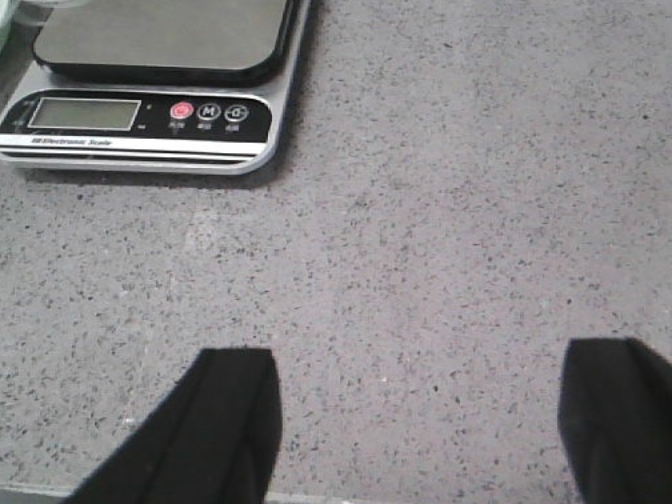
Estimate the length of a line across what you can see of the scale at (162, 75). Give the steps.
Physical span ≈ 14.1 cm
Edge pixels: (35, 42), (298, 51)
Apparent span = √((298 − 35)² + (51 − 42)²) = 263 px
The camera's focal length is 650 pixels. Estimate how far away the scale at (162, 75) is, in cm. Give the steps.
Distance from the camera = focal length × physical span / apparent span = 650 × 14.1 / 263 = 34.8 cm
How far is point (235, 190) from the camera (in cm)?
34.5
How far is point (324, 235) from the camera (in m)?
0.33
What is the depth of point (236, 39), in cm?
36.3
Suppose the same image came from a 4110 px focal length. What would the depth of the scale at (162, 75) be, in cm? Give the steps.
Distance from the camera = focal length × physical span / apparent span = 4110 × 14.1 / 263 = 220.3 cm
